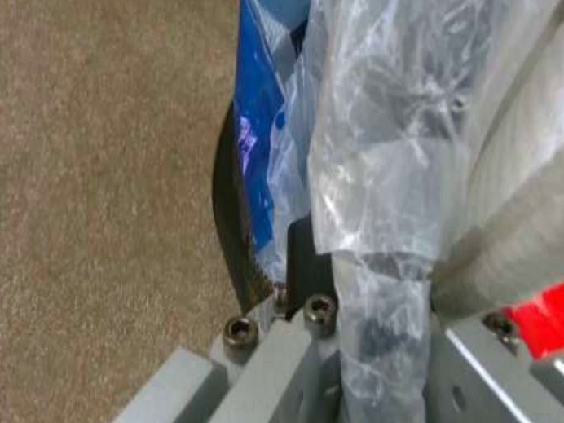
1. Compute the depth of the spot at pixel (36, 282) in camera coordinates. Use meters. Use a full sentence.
The spot at pixel (36, 282) lies at roughly 0.342 m from the camera.
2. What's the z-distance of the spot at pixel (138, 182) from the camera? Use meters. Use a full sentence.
Seen from the camera, the spot at pixel (138, 182) lies at a depth of 0.396 m.
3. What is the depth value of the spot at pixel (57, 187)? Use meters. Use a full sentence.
The camera is separated from the spot at pixel (57, 187) by 0.367 m.
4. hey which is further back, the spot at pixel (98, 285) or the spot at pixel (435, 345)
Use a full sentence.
Seen from the camera, of the spot at pixel (98, 285) and the spot at pixel (435, 345) the further one is the spot at pixel (98, 285).
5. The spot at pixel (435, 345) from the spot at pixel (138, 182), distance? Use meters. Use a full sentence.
The actual distance between the spot at pixel (435, 345) and the spot at pixel (138, 182) is close to 0.357 m.
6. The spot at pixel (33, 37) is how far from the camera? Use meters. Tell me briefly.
The spot at pixel (33, 37) sits 0.393 m from the camera.
